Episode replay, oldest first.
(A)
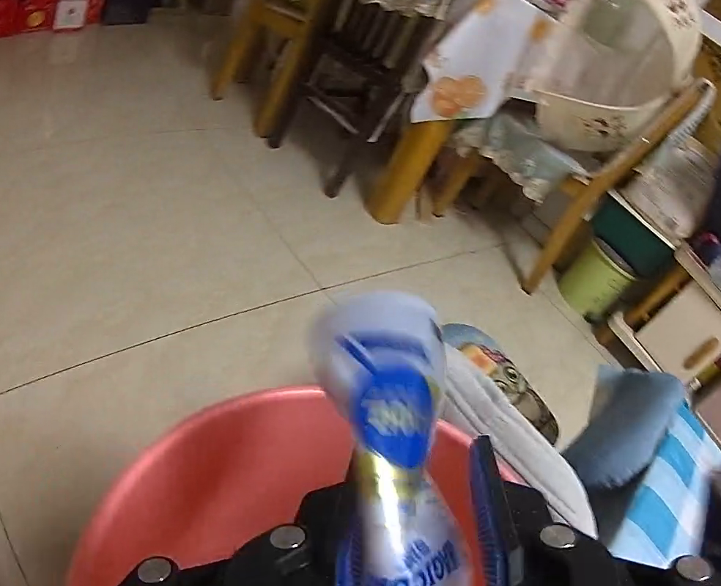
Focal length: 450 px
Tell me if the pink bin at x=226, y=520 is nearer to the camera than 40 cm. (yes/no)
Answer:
yes
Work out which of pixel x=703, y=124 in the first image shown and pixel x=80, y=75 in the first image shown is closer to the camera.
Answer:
pixel x=703, y=124 in the first image shown
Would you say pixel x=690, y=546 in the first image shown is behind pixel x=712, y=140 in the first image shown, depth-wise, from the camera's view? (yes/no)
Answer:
no
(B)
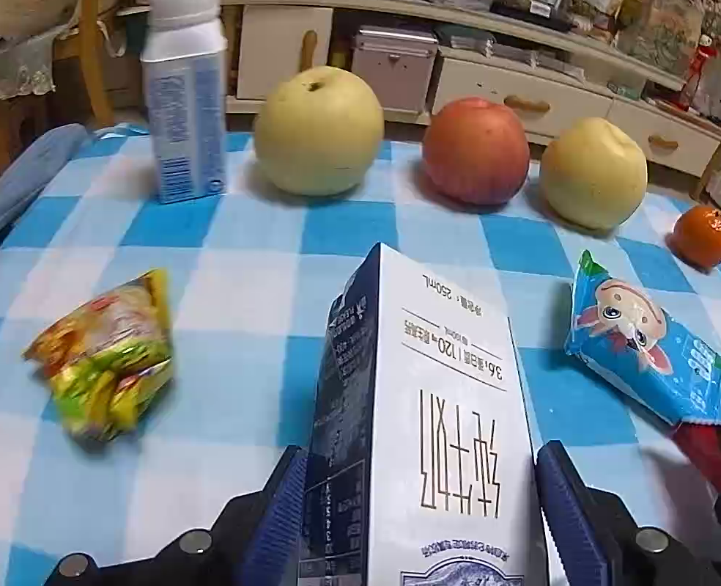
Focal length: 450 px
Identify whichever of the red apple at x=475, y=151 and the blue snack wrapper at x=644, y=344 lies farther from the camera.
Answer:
the red apple
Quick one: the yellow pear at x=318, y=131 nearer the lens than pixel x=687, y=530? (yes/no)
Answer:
no
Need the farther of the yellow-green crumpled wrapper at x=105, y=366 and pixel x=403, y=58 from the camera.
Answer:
pixel x=403, y=58
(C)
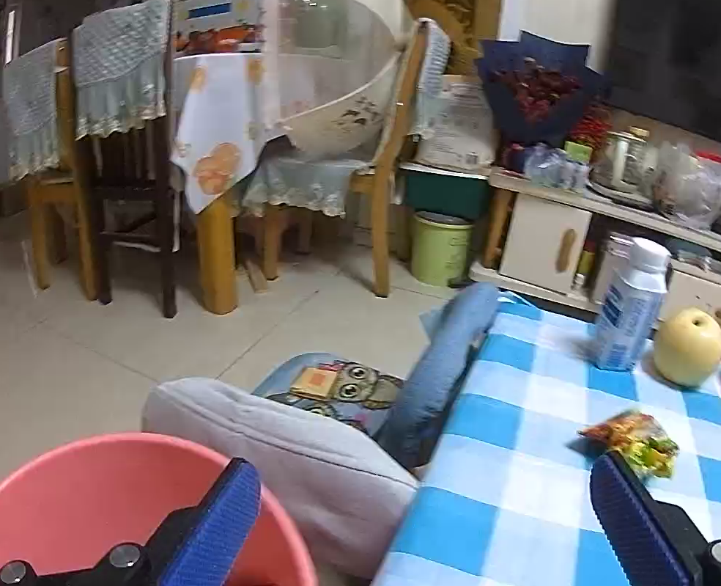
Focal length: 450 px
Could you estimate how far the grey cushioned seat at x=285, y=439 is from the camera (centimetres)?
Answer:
approx. 30 cm
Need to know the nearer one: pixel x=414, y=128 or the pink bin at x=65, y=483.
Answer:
the pink bin at x=65, y=483
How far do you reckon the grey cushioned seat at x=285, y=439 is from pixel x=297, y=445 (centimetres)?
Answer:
approx. 1 cm
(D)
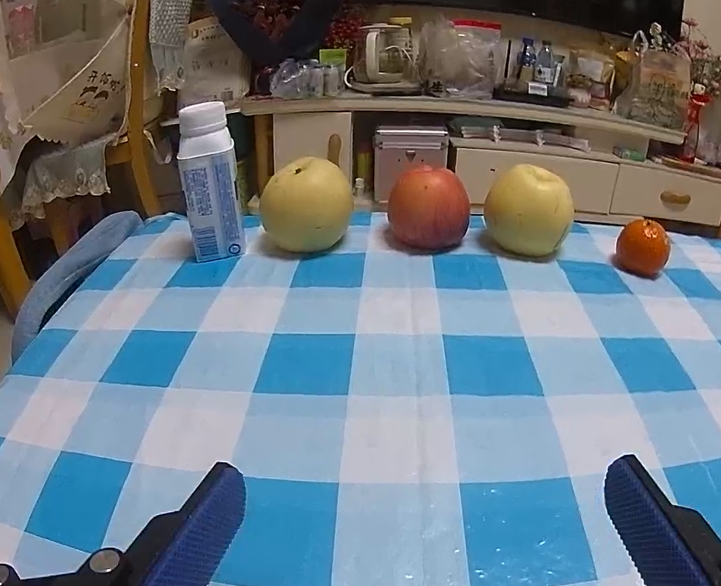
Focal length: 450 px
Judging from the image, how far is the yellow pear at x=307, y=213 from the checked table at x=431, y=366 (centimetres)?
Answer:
approx. 17 cm
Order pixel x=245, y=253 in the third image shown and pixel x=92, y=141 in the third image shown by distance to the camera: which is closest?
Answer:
pixel x=92, y=141 in the third image shown
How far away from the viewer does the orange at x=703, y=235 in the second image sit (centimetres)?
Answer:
approx. 27 cm
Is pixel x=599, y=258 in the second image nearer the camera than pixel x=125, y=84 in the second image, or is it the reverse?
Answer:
pixel x=599, y=258 in the second image
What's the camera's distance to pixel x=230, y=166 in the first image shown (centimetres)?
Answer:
approx. 129 cm
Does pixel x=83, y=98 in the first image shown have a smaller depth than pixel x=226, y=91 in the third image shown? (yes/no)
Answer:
no
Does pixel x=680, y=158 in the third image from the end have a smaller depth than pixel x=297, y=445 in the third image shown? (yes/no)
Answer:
no
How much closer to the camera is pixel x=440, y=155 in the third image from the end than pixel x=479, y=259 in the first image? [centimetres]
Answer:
117 cm
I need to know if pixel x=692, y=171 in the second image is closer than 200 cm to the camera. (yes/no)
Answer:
yes
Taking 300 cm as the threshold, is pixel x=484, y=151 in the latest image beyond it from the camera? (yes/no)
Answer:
no
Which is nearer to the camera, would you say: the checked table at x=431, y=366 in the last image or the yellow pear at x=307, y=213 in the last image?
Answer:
the checked table
